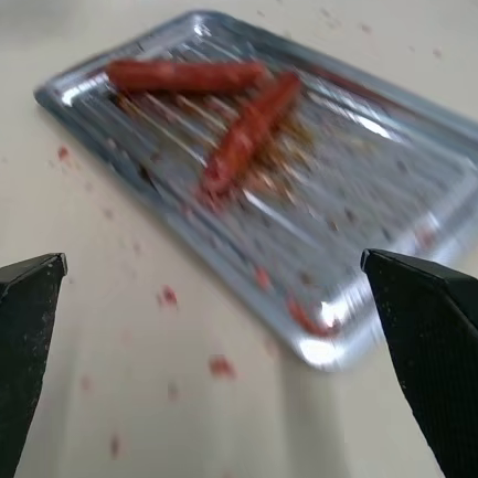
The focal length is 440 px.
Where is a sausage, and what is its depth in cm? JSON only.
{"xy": [248, 134], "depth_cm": 20.9}
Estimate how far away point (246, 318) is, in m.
0.176
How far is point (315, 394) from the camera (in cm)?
15.6
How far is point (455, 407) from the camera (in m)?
0.069
